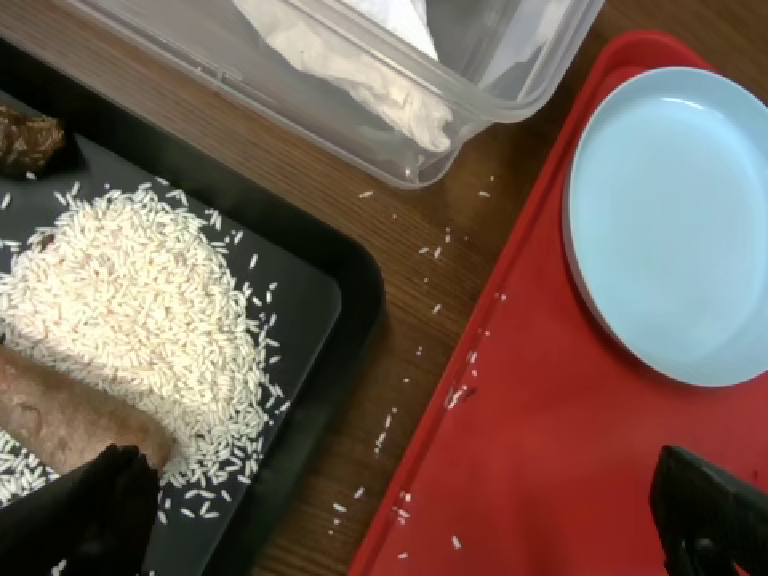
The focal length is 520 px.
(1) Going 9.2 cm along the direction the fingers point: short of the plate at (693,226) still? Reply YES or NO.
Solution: YES
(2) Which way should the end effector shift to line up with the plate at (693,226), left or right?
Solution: Right, as far as I can tell.
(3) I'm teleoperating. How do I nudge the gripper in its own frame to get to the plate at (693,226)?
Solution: Shift 17.7 cm to the right, 3.2 cm down and 22.9 cm forward.
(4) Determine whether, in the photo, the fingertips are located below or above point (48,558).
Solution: In the photo, the fingertips are above point (48,558).
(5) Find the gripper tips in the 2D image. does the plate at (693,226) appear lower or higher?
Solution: In the 2D image, the plate at (693,226) appears higher than the gripper tips.
